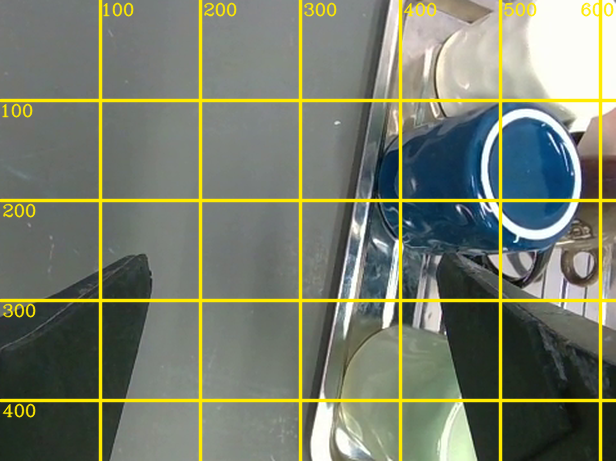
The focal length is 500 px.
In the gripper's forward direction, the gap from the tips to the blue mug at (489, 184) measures 9.0 centimeters.
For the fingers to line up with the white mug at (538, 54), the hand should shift 13.6 centimeters to the right.
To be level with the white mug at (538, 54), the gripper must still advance 16.1 centimeters.
